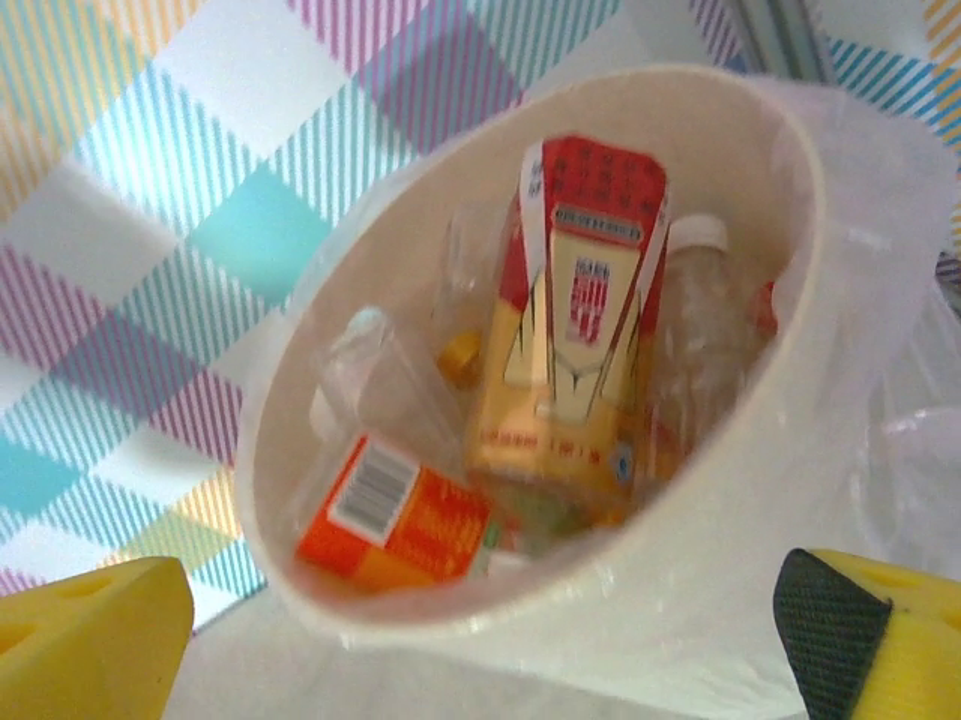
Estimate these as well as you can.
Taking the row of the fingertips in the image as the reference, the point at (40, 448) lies above it.
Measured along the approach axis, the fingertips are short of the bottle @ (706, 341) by 6.0in.
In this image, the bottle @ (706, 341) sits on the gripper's right.
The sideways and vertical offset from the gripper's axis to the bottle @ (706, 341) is 3.7in to the right and 1.0in down.
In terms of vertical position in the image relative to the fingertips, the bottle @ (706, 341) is further up.
